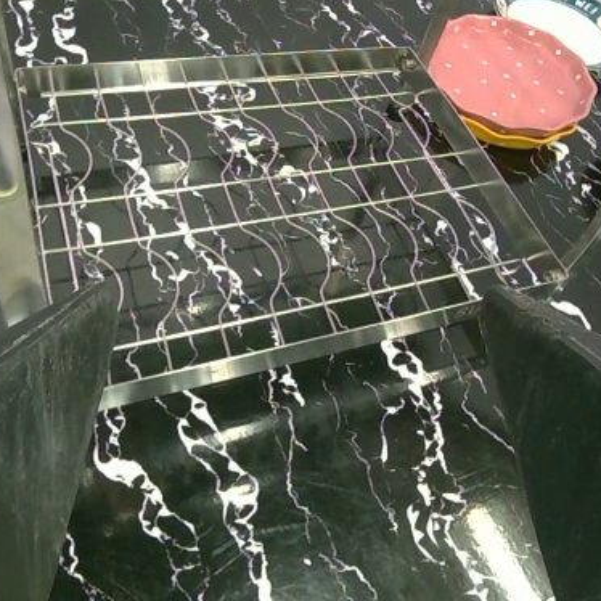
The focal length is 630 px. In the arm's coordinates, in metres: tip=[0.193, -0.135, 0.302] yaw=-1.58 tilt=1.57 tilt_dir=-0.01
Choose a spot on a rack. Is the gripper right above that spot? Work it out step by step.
Rack: at (327, 270)
Where the gripper would land: (206, 566)
Offset right in the image ≈ 0.076 m
Offset up in the image ≈ 0.226 m
Image right, in the arm's axes = (cos(yaw), sin(yaw)) = (cos(-1.58), sin(-1.58)) = (-0.009, -1.000)
Image up, in the arm's axes = (-sin(yaw), cos(yaw)) = (1.000, -0.009)
Move = offset right × image right + offset up × image up = 0.076 × (-0.009, -1.000) + 0.226 × (1.000, -0.009) = (0.225, -0.078) m
Goal = tip + move = (0.193, -0.135) + (0.225, -0.078) = (0.418, -0.213) m
Length of the move = √(0.225² + (-0.078)²) = 0.238 m
Lined up (within 0.02 m)? 0.238 ≥ 0.02, so no
